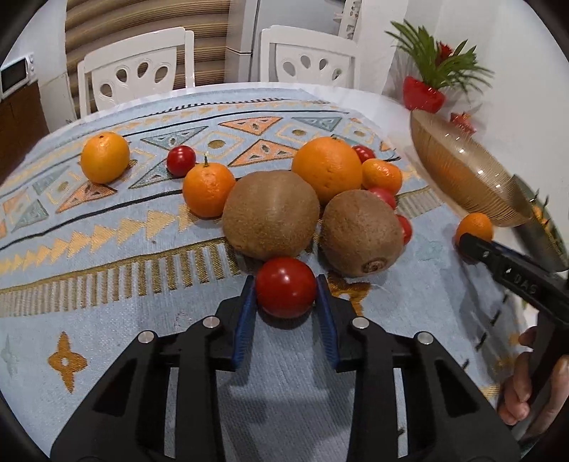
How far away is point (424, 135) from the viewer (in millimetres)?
218

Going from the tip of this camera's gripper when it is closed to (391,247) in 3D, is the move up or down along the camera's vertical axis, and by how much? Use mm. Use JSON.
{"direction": "up", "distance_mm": 23}

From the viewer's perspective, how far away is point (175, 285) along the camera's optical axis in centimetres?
12.0

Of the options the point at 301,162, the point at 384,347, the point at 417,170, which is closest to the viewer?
the point at 384,347

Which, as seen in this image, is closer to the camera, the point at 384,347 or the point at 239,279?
the point at 384,347

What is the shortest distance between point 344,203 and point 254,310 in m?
0.081

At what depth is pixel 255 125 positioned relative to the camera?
0.248 m

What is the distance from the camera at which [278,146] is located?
0.745 feet

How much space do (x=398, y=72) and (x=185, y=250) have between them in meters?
0.841

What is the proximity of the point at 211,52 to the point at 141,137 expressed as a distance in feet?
5.023

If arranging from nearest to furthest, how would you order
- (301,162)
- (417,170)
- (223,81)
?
(301,162)
(417,170)
(223,81)

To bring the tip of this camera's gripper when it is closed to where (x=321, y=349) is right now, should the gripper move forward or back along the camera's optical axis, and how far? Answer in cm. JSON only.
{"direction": "back", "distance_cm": 2.2}

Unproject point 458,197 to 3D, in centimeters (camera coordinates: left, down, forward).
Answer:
(-21.8, -3.7, 20.9)

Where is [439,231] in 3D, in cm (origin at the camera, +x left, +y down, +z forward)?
(-15.6, 0.4, 18.2)

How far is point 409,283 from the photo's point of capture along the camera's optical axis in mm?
142

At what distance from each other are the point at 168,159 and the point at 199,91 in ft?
0.998

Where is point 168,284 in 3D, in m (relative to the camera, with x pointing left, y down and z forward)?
(0.072, 0.035, 0.119)

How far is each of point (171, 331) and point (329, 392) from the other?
9.2 cm

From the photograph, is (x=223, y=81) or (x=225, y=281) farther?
(x=223, y=81)

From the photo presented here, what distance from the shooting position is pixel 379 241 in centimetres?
11.3

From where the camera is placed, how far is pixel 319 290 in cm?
10.6

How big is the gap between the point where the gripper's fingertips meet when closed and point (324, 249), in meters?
0.033

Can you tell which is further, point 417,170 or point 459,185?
point 417,170

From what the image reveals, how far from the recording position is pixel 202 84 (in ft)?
4.321

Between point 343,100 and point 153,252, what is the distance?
1.635ft

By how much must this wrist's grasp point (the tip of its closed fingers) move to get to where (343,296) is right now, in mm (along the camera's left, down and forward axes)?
(-38, 10, 1)

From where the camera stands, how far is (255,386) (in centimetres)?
9.0
